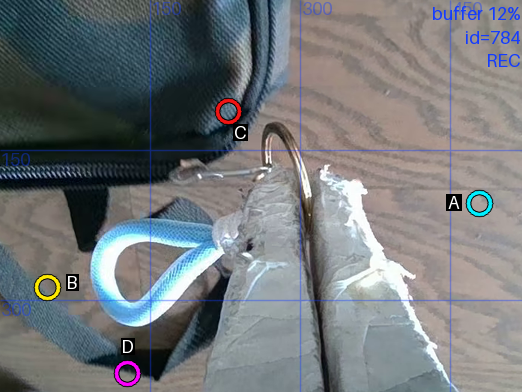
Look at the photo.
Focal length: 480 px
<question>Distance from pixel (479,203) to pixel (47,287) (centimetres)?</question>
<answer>That's roughly 32.6 cm.</answer>
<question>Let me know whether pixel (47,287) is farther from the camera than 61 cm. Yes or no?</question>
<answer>No.</answer>
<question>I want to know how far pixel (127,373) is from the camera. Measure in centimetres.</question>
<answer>Approximately 38.4 cm.</answer>
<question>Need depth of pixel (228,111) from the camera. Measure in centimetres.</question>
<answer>Estimated at 15.4 cm.</answer>
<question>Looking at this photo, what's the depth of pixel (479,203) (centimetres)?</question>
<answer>Roughly 32.3 cm.</answer>
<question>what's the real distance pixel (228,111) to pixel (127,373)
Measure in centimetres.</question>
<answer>About 30.1 cm apart.</answer>
